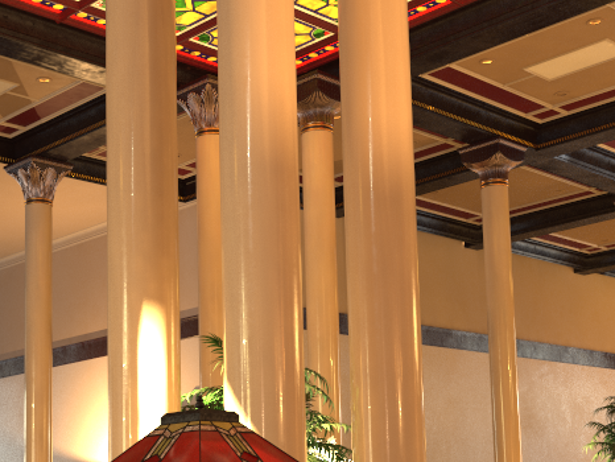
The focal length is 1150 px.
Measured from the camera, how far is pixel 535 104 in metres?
14.9

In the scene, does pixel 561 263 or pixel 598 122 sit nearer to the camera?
pixel 598 122

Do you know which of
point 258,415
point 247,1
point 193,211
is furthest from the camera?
point 193,211

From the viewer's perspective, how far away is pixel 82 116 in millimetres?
14276

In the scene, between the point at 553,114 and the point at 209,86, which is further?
the point at 553,114

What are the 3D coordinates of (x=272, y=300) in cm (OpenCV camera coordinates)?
(-14, 30, 484)

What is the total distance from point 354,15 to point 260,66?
923 mm

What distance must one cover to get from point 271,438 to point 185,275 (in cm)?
1369

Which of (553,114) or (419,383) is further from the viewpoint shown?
(553,114)

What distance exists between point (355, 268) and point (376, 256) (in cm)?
12

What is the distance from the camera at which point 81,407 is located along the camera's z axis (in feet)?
64.6

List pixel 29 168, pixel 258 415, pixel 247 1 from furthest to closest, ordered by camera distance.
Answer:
pixel 29 168, pixel 247 1, pixel 258 415

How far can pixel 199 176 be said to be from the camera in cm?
1269

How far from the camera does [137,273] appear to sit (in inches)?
215

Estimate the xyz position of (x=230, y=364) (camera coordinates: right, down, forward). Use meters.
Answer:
(-0.32, 0.57, 4.84)

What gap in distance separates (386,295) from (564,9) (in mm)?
6856

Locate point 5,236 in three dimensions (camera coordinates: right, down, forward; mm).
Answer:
(-5386, 118, 20524)

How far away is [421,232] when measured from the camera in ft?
66.5

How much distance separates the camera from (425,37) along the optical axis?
487 inches

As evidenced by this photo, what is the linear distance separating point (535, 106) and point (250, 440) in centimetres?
1370

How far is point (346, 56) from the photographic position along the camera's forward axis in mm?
5826

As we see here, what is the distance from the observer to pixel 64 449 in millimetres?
19848

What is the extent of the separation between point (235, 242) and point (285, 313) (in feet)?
1.25
